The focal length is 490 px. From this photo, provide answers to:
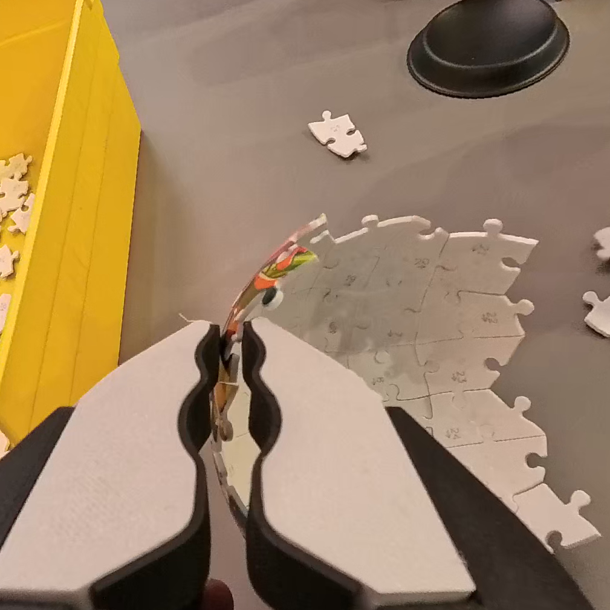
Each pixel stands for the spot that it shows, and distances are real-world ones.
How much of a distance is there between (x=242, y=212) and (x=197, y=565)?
258 millimetres

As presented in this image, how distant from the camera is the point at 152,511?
2.64 inches

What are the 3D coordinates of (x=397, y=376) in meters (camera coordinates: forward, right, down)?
(0.214, 0.037, 0.032)

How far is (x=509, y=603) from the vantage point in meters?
0.062

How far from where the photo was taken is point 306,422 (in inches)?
3.50

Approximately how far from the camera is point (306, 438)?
85 millimetres

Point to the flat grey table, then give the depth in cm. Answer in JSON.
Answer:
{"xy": [277, 47], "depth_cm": 39.2}

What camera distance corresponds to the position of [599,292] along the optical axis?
0.813 feet

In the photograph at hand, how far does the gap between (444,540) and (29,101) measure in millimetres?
388

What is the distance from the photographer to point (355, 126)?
332mm

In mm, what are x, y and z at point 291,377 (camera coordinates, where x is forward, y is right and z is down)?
(101, -4, 16)

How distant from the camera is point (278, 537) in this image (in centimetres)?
6.6

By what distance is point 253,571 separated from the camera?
0.070 m
